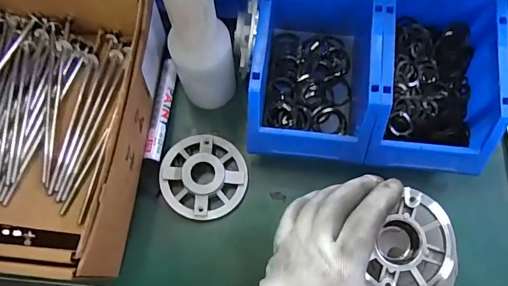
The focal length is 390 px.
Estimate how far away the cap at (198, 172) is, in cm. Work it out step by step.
Edges: (158, 177), (249, 177)
Physical span ~ 8.3 cm
Span in the image = 249 - 158 = 91 px
Distance = focal length * physical span / span in the image = 390 * 8.3 / 91 = 35.6 cm
